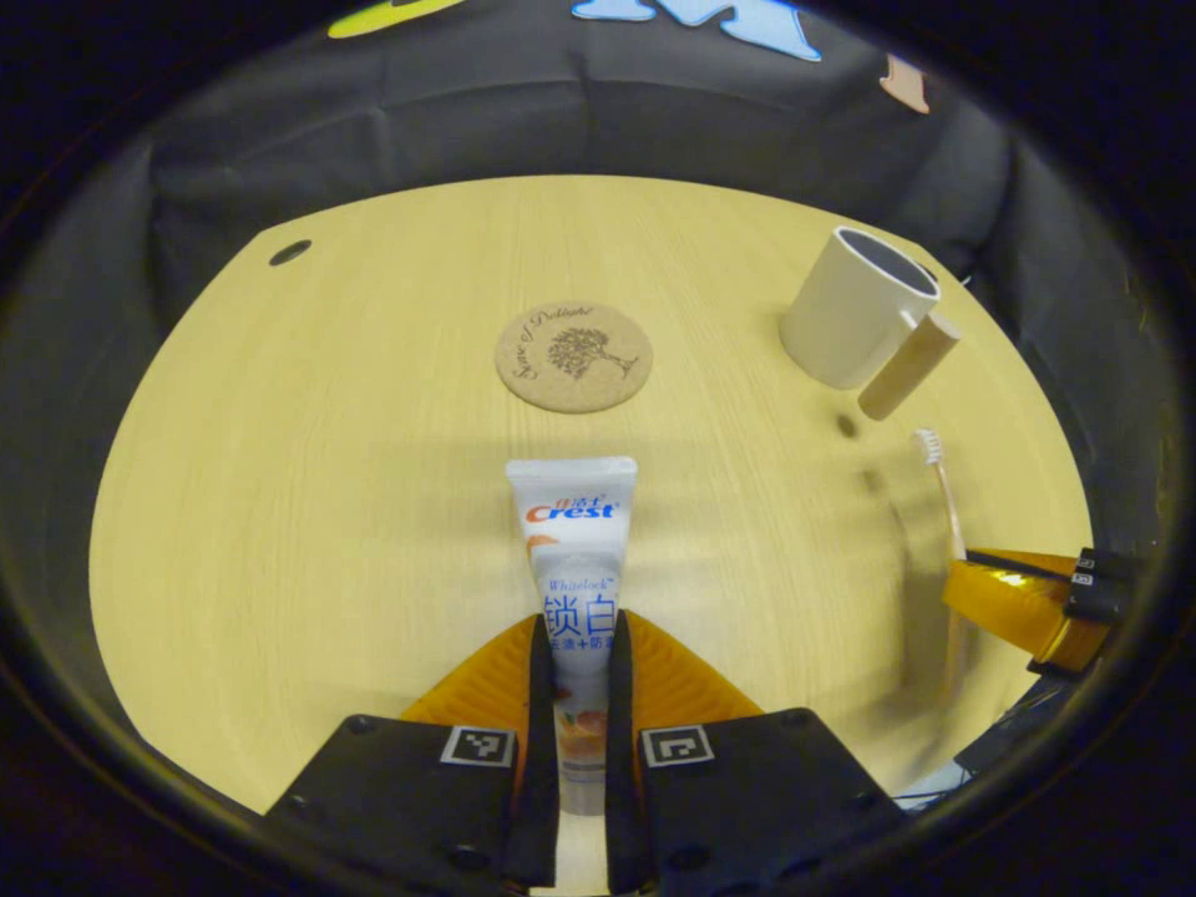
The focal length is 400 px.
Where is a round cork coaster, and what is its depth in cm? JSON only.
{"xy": [572, 359], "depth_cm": 21.7}
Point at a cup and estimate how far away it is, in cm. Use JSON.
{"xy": [860, 325], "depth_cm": 17.9}
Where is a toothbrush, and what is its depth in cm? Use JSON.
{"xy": [921, 437], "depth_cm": 15.8}
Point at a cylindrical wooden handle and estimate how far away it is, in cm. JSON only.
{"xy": [915, 363], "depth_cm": 14.6}
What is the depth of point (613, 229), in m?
0.304
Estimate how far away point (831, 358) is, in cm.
21.0
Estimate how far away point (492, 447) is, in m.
0.193
